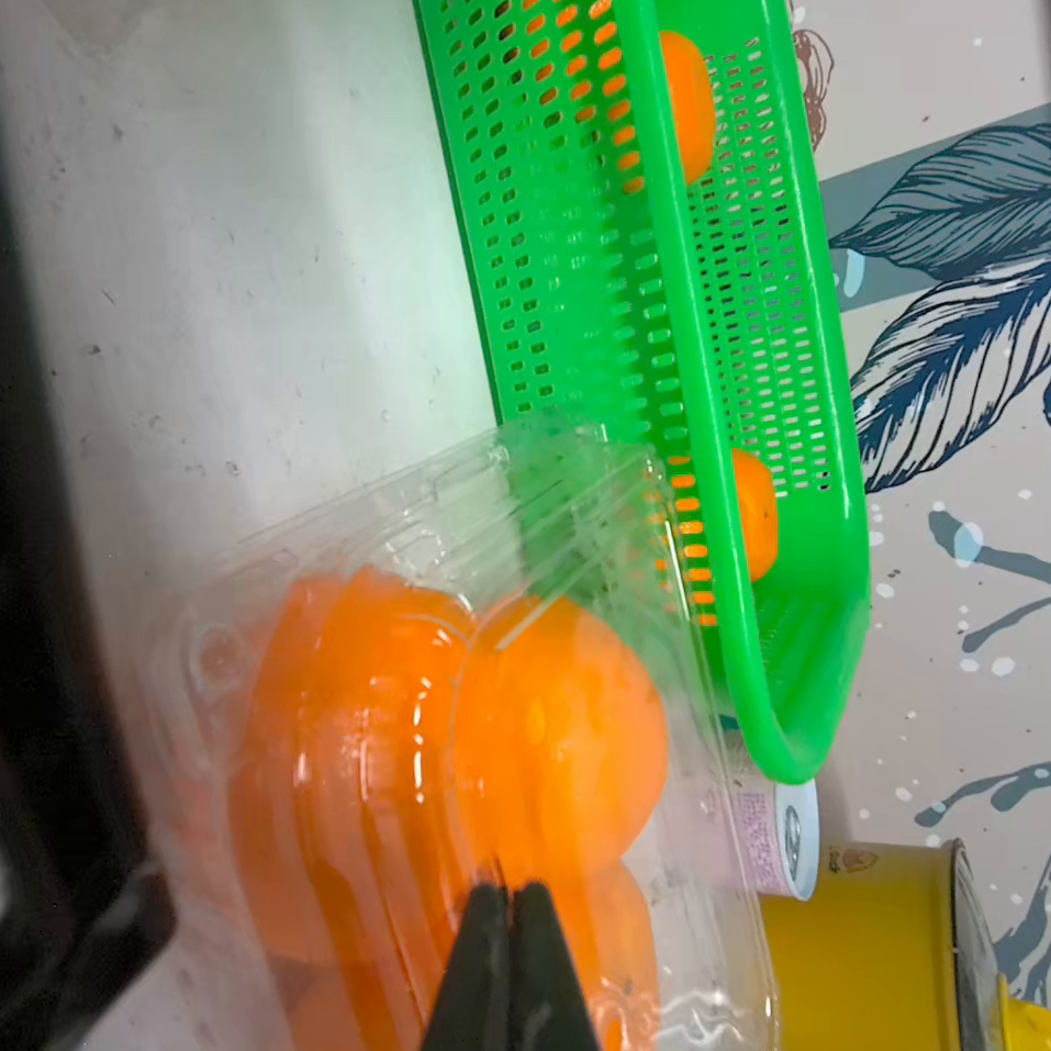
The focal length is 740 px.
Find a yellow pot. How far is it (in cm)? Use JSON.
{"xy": [913, 1044], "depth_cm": 34.4}
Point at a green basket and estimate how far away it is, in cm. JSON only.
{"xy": [657, 294], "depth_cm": 25.1}
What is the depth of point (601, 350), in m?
0.269
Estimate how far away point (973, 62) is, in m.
0.453
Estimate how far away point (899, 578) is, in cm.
55.0
